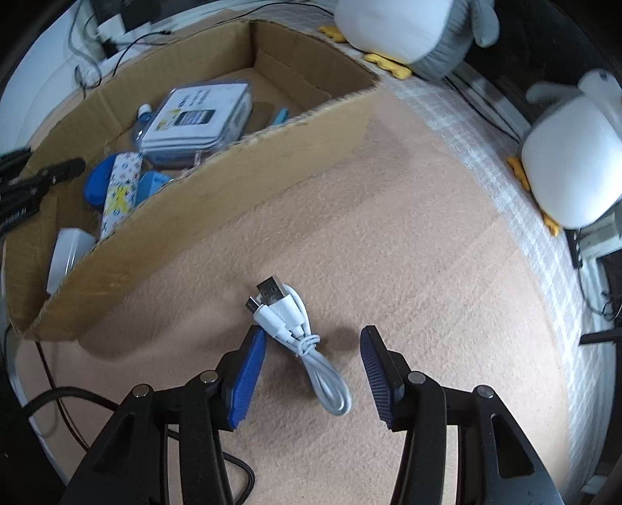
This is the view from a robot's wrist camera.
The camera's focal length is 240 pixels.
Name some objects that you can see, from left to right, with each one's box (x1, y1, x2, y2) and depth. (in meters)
1. white patterned box: [100, 152, 142, 240], 0.108 m
2. small clear bottle: [132, 104, 152, 152], 0.136 m
3. clear plastic case: [134, 80, 252, 168], 0.117 m
4. light blue plastic object: [136, 170, 172, 205], 0.128 m
5. light blue plastic object: [226, 326, 266, 429], 0.073 m
6. white USB cable: [246, 277, 351, 416], 0.114 m
7. light blue plastic object: [270, 108, 288, 126], 0.137 m

